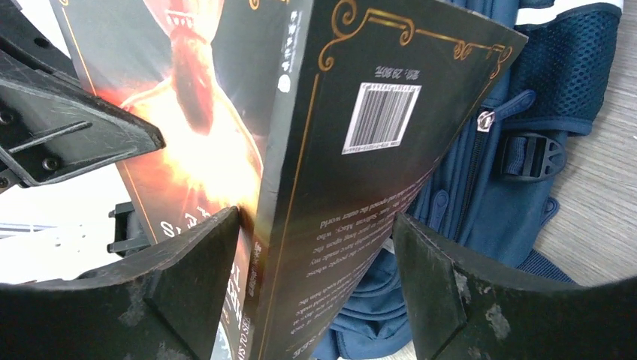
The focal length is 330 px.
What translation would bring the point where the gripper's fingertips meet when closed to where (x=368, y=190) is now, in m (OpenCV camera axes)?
(0.024, -0.013, -0.005)

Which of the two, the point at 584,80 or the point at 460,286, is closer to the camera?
the point at 460,286

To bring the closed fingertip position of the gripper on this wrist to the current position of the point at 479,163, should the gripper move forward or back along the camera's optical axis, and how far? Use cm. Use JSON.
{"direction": "forward", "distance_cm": 6.9}

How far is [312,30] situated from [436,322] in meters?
0.088

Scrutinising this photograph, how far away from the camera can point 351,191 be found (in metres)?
0.137

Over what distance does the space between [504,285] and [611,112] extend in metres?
0.231

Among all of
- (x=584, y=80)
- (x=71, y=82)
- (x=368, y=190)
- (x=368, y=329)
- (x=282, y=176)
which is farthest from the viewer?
(x=368, y=329)

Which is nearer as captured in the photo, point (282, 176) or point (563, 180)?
point (282, 176)

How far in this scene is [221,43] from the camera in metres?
0.113

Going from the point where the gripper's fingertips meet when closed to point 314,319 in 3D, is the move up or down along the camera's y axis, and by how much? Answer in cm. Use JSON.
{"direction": "down", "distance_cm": 6.2}

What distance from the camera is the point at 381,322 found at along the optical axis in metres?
0.262

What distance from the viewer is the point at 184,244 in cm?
9.9

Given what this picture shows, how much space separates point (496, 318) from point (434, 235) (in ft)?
0.157

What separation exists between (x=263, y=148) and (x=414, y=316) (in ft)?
0.263

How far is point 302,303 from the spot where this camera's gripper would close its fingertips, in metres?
0.048

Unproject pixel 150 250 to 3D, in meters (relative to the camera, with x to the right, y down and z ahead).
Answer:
(-0.050, 0.020, 0.094)

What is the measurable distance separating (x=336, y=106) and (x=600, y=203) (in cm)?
21.4

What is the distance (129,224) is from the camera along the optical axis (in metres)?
0.409

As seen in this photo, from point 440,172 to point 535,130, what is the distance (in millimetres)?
64

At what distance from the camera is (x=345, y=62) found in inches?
3.73

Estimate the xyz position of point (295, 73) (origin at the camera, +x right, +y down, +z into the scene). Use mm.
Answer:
(-7, -30, 89)

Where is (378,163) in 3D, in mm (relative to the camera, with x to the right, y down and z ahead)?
(24, -8, 137)

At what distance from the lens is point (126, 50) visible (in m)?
0.147

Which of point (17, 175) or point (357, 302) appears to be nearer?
point (17, 175)

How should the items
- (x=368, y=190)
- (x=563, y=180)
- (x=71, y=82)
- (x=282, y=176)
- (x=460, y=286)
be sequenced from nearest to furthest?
(x=460, y=286) → (x=282, y=176) → (x=368, y=190) → (x=71, y=82) → (x=563, y=180)

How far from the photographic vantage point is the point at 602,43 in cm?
18.7

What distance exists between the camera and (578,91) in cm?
19.1
